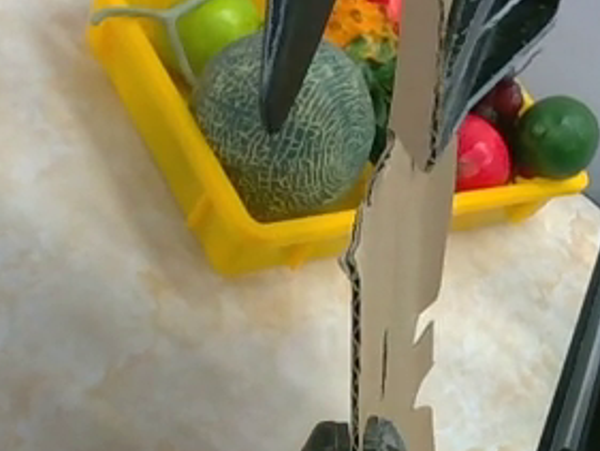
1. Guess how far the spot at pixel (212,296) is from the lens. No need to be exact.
around 53cm
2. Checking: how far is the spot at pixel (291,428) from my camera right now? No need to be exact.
around 49cm
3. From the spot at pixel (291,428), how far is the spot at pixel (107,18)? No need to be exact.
around 28cm
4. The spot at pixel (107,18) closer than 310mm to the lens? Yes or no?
no
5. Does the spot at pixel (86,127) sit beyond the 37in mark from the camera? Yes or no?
no
